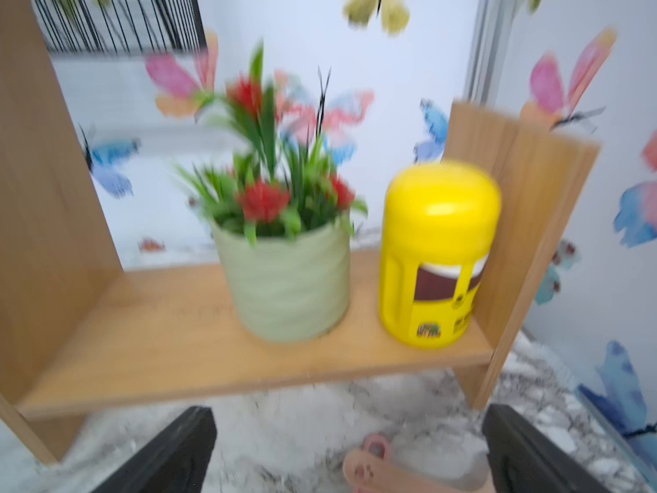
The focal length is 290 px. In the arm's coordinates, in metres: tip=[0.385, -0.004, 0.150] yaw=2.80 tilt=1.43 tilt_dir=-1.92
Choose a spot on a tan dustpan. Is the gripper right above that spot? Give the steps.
Tan dustpan: at (395, 484)
Spot straight below the gripper: below the picture
Error right in the picture ≈ 0.041 m
Error up in the picture ≈ 0.039 m
Picture right, in the arm's axes = (cos(yaw), sin(yaw)) = (cos(2.80), sin(2.80)) = (-0.942, 0.335)
Picture up, in the arm's axes = (-sin(yaw), cos(yaw)) = (-0.335, -0.942)
Move = error right × picture right + error up × picture up = 0.041 × (-0.942, 0.335) + 0.039 × (-0.335, -0.942) = (-0.052, -0.023) m
Target = tip + move = (0.385, -0.004) + (-0.052, -0.023) = (0.333, -0.027) m
Length of the move = √((-0.052)² + (-0.023)²) = 0.057 m
Lined up (within 0.02 m)? 0.057 ≥ 0.02, so no
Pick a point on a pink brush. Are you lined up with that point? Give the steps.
Pink brush: at (374, 448)
Spot straight below the gripper: below the picture
Error right in the picture ≈ 0.029 m
Error up in the picture ≈ 0.068 m
Picture right, in the arm's axes = (cos(yaw), sin(yaw)) = (cos(2.80), sin(2.80)) = (-0.942, 0.335)
Picture up, in the arm's axes = (-sin(yaw), cos(yaw)) = (-0.335, -0.942)
Move = error right × picture right + error up × picture up = 0.029 × (-0.942, 0.335) + 0.068 × (-0.335, -0.942) = (-0.050, -0.054) m
Target = tip + move = (0.385, -0.004) + (-0.050, -0.054) = (0.335, -0.058) m
Length of the move = √((-0.050)² + (-0.054)²) = 0.074 m
Lined up (within 0.02 m)? 0.074 ≥ 0.02, so no
